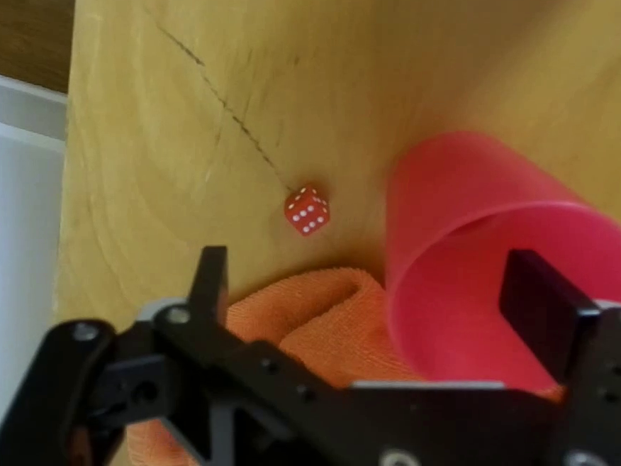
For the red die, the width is 0.8 inches.
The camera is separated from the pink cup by 6.9 inches.
